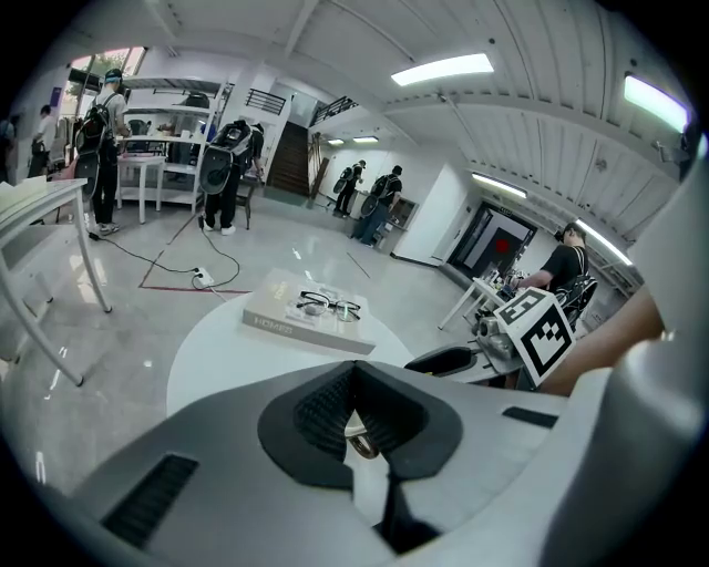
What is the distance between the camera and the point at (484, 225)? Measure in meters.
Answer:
4.419 m.
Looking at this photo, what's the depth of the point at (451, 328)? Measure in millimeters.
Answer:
2164 mm.
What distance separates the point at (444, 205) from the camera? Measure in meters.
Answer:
3.465 m.
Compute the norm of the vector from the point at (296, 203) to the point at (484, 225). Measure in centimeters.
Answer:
562.4 cm.
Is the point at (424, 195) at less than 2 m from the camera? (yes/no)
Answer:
No.
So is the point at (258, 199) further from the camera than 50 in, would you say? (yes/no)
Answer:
Yes.
